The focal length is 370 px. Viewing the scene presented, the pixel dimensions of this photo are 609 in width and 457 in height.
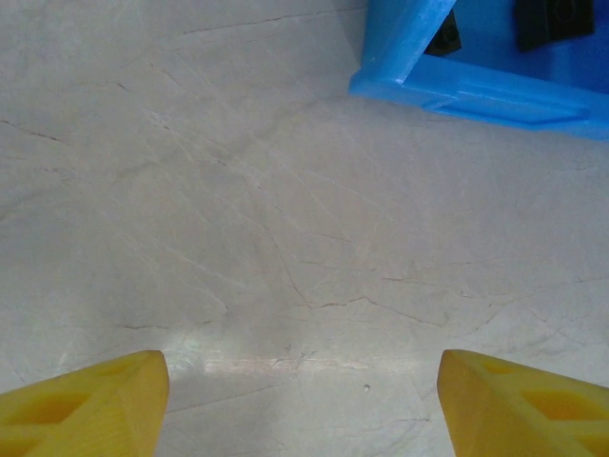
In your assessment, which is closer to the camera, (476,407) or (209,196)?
(476,407)

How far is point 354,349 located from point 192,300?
10.3 centimetres

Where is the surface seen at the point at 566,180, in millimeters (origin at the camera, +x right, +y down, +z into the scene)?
(180, -33, 249)

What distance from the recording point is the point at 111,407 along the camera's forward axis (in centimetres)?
6.7

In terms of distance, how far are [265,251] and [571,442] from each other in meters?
0.167

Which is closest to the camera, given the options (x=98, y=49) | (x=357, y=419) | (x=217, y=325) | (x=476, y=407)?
(x=476, y=407)

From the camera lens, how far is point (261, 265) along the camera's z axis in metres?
0.210

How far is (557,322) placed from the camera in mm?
266

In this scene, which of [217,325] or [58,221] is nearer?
[58,221]

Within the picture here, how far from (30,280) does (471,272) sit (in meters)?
0.253

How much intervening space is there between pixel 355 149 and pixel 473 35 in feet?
0.314

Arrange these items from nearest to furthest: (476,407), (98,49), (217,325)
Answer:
(476,407)
(98,49)
(217,325)

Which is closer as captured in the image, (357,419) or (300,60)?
(300,60)

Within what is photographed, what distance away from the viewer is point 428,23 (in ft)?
0.422

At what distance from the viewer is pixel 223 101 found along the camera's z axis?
0.192 metres

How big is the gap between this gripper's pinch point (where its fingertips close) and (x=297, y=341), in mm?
133

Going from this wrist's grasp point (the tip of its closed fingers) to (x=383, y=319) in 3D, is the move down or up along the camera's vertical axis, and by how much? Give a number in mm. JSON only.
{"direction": "down", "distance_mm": 21}

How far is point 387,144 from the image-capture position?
21.6 centimetres

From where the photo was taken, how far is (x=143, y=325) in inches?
7.86

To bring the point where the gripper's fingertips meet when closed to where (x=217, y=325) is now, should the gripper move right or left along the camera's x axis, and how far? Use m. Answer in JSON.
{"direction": "left", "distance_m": 0.047}

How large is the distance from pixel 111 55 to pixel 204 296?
0.423ft

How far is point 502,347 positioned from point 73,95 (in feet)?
0.985

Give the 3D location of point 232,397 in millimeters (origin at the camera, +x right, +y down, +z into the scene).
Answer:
(-39, 98, 218)

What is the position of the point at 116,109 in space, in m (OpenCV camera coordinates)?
(-0.089, -0.059, 0.181)

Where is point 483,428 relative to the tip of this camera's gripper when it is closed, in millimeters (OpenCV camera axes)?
(35, 3, -21)

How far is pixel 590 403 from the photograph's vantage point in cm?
6.5

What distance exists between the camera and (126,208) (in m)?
0.189
